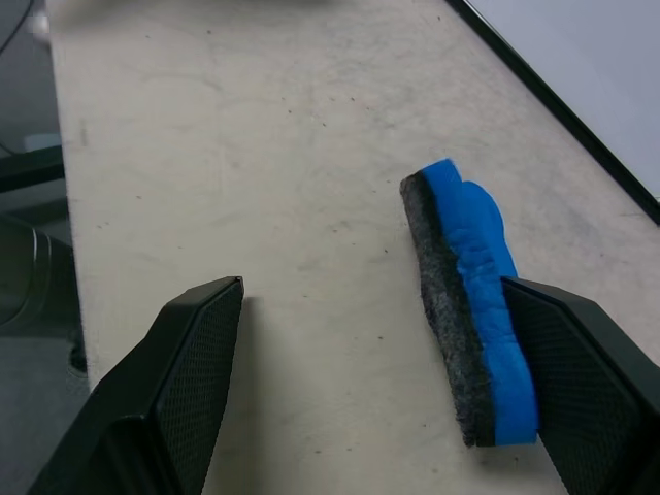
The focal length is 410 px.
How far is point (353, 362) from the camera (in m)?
0.107
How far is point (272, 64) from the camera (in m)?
0.155
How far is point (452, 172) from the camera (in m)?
0.111
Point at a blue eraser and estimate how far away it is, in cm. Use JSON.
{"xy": [480, 326], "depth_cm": 9.2}
